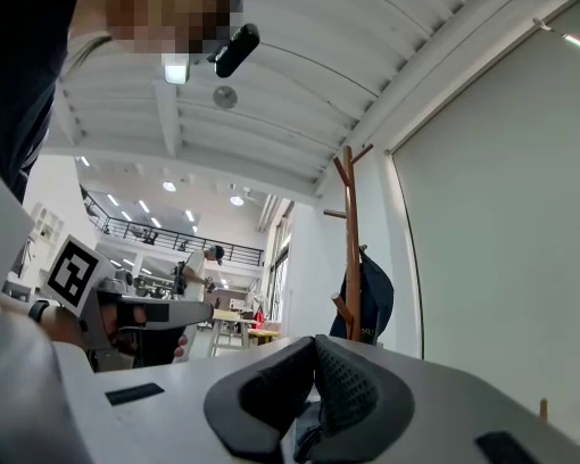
Please tell me whether pixel column 317, row 140 or pixel column 259, row 183 is farther from the camera. pixel column 259, row 183
Compute the norm of the vector from pixel column 317, row 140 to pixel column 415, row 196. [m] 1.28 m
Give me the range from the camera to pixel column 415, row 196. [m] 1.08 m
Where along the depth axis is pixel column 189, row 158, counting from the camera, in m? 2.06 m
Okay, pixel column 373, row 149 versus pixel column 341, row 289: which one's closer to the camera? pixel column 341, row 289
How far back from the lens is pixel column 292, row 96, in m? 1.48 m
